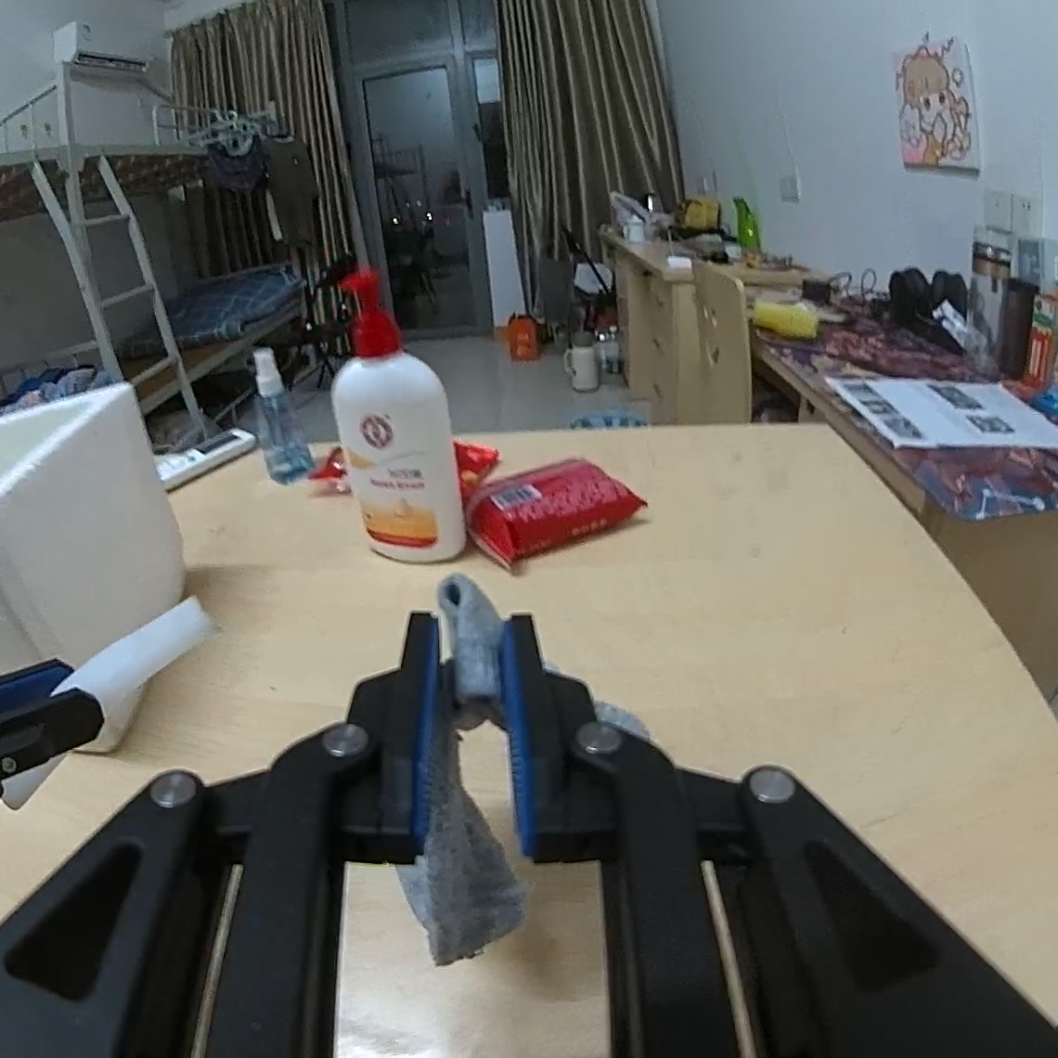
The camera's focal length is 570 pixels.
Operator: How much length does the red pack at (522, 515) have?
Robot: about 11.2 cm
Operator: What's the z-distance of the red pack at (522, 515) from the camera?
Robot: about 37.9 cm
